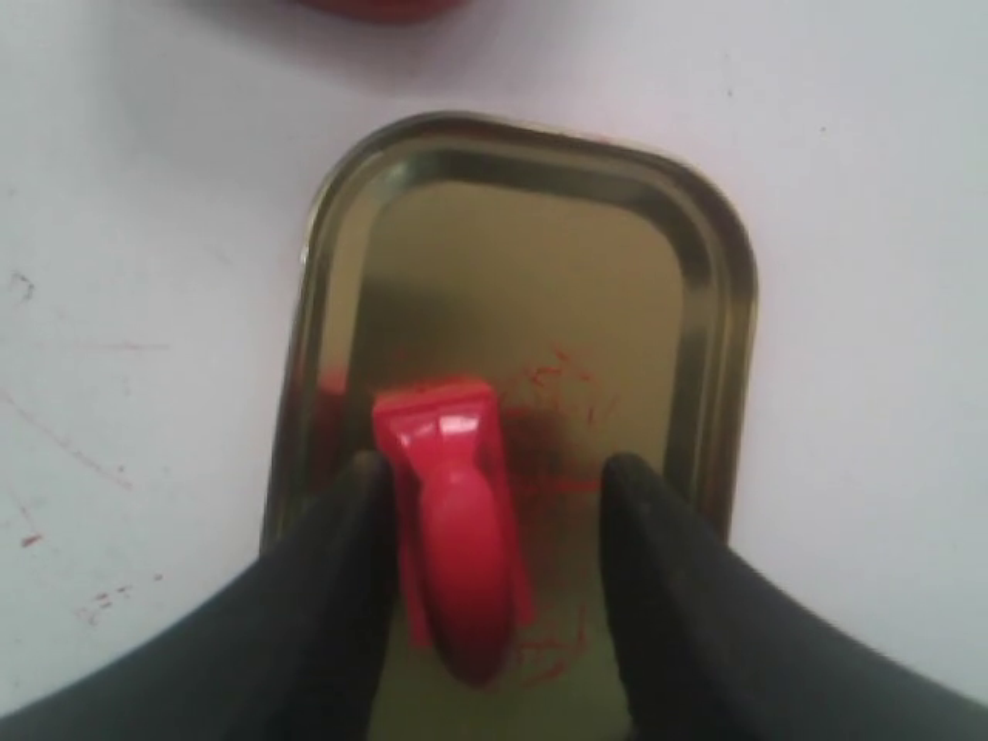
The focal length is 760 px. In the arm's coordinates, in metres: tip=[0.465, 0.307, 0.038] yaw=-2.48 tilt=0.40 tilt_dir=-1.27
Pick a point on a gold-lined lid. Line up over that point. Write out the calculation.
Gold-lined lid: pixel (533, 169)
Going straight down, the gripper lands at: (502, 549)
Offset right in the image ≈ 0.008 m
Offset up in the image ≈ 0.066 m
Image right, in the arm's axes = (cos(yaw), sin(yaw)) = (cos(-2.48), sin(-2.48)) = (-0.789, -0.614)
Image up, in the arm's axes = (-sin(yaw), cos(yaw)) = (0.614, -0.789)
Move = offset right × image right + offset up × image up = 0.008 × (-0.789, -0.614) + 0.066 × (0.614, -0.789) = (0.034, -0.057) m
Goal = tip + move = (0.465, 0.307) + (0.034, -0.057) = (0.499, 0.250) m
Length of the move = √(0.034² + (-0.057)²) = 0.066 m
Already lined up (within 0.02 m)? 0.066 ≥ 0.02, so no
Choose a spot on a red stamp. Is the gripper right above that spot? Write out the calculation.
Red stamp: pixel (451, 542)
Going straight down, the gripper lands at: (502, 549)
Offset right in the image ≈ -0.010 m
Offset up in the image ≈ 0.005 m
Image right, in the arm's axes = (cos(yaw), sin(yaw)) = (cos(-2.48), sin(-2.48)) = (-0.789, -0.614)
Image up, in the arm's axes = (-sin(yaw), cos(yaw)) = (0.614, -0.789)
Move = offset right × image right + offset up × image up = -0.010 × (-0.789, -0.614) + 0.005 × (0.614, -0.789) = (0.011, 0.002) m
Goal = tip + move = (0.465, 0.307) + (0.011, 0.002) = (0.476, 0.309) m
Length of the move = √(0.011² + 0.002²) = 0.011 m
Lined up (within 0.02 m)? 0.011 < 0.02, so yes
